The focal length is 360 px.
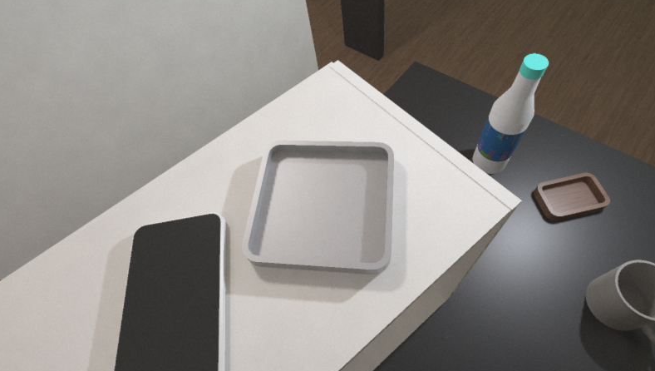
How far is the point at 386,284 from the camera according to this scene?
26.0 cm

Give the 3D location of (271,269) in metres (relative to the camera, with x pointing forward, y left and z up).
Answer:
(0.277, 0.042, -0.064)

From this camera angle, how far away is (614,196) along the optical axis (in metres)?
0.605

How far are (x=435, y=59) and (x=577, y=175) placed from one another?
4.590ft

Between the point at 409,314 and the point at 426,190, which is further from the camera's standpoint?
the point at 409,314

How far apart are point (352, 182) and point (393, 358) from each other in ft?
1.142

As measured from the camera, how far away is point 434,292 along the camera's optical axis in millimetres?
553

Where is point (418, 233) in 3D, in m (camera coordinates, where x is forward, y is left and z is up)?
(0.276, -0.070, -0.037)

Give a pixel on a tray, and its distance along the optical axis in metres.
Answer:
(322, 207), 0.294 metres

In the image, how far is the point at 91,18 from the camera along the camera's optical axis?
592 millimetres

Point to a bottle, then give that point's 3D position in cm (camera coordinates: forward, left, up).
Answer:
[509, 117], at (53.3, -27.2, 10.0)

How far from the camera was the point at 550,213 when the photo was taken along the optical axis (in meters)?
0.588

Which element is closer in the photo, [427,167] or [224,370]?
[224,370]

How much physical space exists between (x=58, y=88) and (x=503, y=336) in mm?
799

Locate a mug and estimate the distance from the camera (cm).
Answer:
[643,296], 51.5 cm

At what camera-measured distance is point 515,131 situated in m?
0.551

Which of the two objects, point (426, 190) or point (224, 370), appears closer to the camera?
point (224, 370)

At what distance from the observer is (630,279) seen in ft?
1.712

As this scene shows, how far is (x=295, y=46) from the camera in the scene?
1001 mm

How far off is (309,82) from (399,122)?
104 mm
